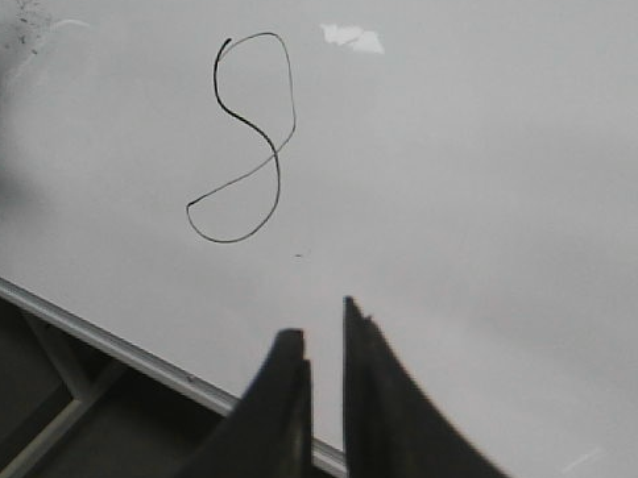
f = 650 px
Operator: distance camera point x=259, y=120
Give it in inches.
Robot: 17.4
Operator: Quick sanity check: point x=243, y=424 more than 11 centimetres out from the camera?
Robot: Nope
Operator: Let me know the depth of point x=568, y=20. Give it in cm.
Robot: 32.4
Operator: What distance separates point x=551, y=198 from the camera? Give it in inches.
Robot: 13.5
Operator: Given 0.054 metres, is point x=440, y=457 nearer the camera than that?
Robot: Nope
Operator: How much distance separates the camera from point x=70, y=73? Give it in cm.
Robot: 53.3
